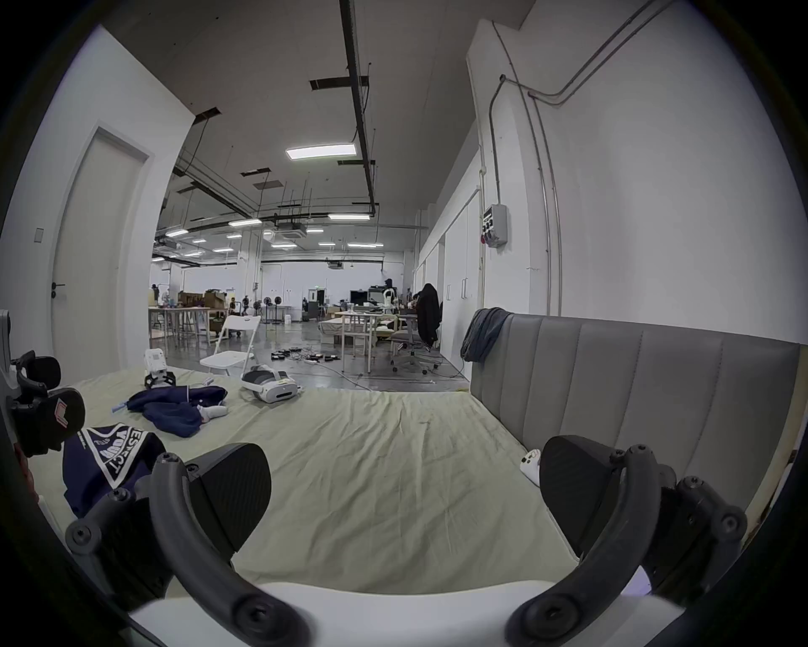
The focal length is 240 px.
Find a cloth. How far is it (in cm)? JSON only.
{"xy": [486, 322], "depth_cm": 85.9}
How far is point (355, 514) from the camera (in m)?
0.346
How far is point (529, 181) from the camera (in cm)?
158.2
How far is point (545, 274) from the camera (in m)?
1.640
